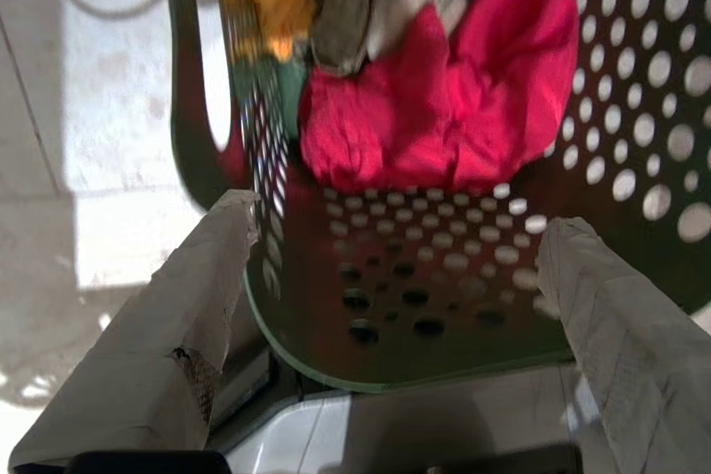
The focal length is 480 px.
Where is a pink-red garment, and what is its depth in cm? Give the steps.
Pixel: (444, 117)
Edge pixels: (307, 87), (571, 84)
Size in the image = √((571 − 307)² + (87 − 84)²) = 264 px
True size ≈ 20.4 cm
Distance from the camera = focal length × true size ÷ size in the image = 480 × 20.4 ÷ 264 = 37.1 cm
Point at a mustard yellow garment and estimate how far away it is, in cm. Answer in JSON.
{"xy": [285, 2], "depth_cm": 33.1}
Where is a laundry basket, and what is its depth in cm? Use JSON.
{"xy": [399, 302], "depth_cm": 29.9}
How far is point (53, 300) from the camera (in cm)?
53.4
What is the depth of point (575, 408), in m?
0.379
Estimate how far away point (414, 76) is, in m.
0.355
